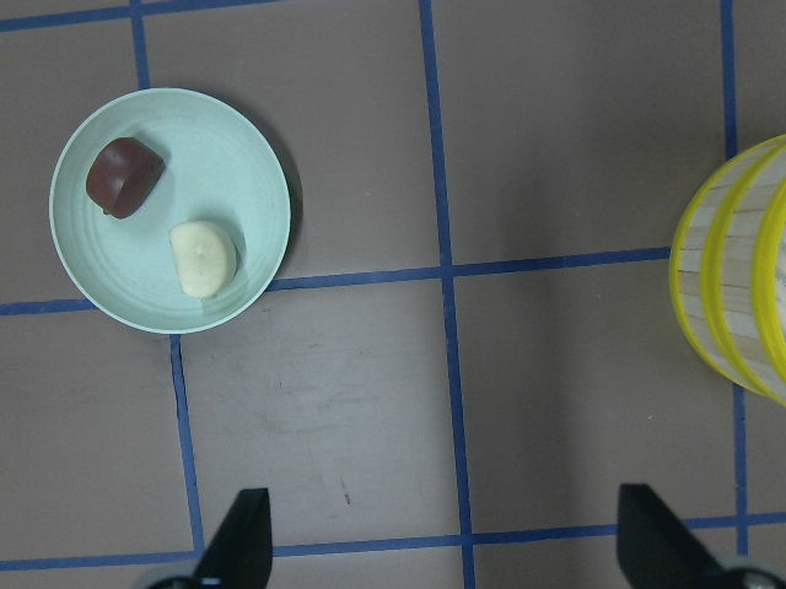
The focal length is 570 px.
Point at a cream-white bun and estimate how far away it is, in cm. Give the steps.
Pixel: (204, 258)
Opposite edges: (198, 221), (213, 295)
Apparent size = √((213 − 198)² + (295 − 221)²) = 76 px
True size ≈ 6.0 cm
Depth = focal length × true size / apparent size = 570 × 6.0 / 76 = 45.0 cm
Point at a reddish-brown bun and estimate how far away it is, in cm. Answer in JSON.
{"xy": [123, 176], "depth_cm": 44.7}
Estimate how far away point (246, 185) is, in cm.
48.2
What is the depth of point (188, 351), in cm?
50.0
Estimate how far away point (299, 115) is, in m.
0.479
